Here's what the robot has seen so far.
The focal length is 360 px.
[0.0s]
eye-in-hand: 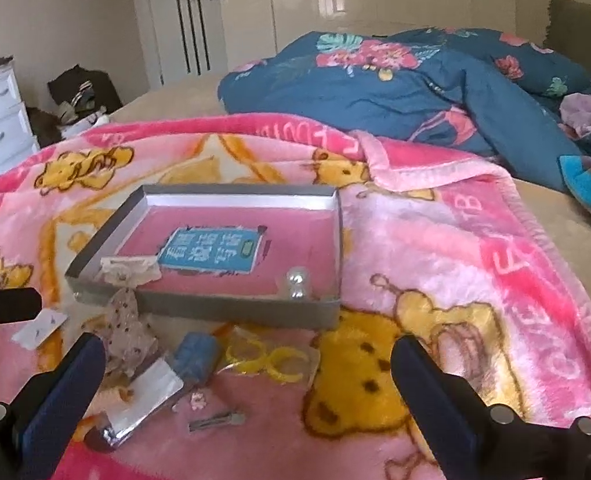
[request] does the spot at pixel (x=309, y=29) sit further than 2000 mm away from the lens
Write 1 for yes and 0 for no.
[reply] 1
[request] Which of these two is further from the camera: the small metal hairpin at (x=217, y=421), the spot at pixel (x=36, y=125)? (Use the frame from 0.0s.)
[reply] spot at pixel (x=36, y=125)
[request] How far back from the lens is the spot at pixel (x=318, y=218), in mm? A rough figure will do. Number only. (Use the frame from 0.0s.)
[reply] 495
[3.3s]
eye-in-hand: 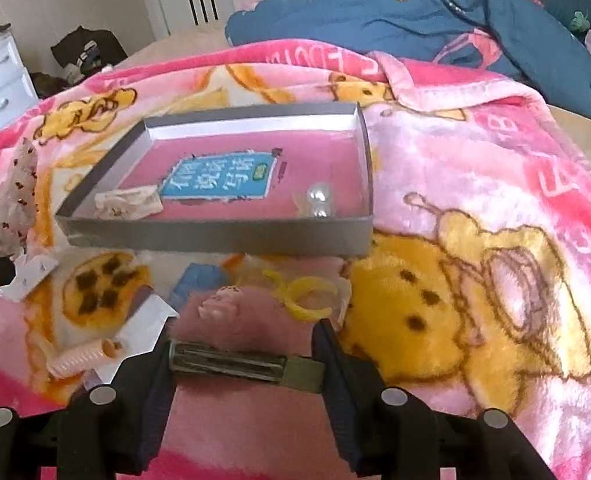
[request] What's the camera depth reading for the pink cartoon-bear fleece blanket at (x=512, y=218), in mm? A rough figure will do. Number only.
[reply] 292
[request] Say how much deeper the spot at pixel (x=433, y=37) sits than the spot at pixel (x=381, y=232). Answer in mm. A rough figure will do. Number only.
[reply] 247
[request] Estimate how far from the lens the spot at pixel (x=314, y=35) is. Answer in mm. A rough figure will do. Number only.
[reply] 567
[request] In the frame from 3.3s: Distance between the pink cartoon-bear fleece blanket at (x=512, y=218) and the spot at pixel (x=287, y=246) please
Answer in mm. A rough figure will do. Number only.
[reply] 215
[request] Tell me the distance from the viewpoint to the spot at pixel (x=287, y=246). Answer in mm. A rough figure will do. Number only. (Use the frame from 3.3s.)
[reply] 285
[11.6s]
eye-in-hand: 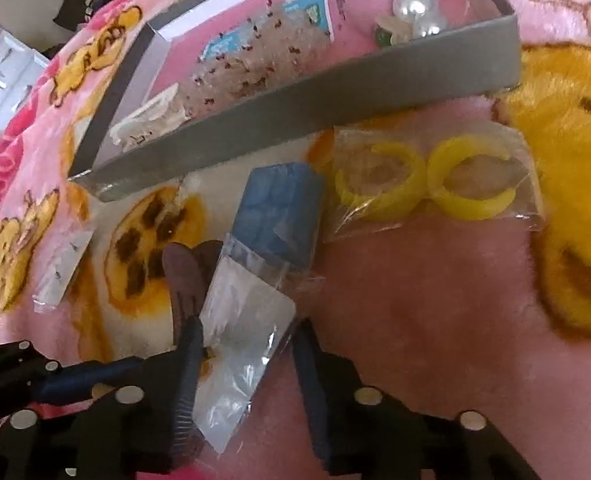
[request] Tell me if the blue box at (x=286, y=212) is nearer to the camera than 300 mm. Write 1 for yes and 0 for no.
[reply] 1
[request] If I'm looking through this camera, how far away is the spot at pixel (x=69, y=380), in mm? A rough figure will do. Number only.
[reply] 134
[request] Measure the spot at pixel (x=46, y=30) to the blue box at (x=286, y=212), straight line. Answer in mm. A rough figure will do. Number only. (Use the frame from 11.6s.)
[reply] 2380
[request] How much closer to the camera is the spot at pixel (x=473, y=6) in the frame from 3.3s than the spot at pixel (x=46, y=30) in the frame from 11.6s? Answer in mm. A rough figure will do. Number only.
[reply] 1004
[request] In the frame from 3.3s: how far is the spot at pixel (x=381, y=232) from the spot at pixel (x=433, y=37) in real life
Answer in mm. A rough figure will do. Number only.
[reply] 479
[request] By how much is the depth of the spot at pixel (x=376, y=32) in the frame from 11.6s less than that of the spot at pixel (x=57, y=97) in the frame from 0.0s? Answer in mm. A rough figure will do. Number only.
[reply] 1654
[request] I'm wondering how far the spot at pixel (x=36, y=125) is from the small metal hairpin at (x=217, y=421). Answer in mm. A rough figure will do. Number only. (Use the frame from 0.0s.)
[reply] 1860
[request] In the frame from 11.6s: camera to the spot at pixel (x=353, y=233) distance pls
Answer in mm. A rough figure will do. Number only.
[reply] 141
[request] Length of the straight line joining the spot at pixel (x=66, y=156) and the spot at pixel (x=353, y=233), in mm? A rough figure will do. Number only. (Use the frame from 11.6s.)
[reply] 364
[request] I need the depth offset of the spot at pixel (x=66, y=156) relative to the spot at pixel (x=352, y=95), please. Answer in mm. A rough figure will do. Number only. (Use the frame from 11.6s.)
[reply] 191
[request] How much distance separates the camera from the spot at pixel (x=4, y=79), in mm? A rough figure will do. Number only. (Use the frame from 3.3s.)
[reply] 1081
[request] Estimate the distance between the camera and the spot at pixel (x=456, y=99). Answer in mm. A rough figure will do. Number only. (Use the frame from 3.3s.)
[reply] 457
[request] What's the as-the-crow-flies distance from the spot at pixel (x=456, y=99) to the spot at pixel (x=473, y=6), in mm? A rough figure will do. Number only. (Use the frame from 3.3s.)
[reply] 237
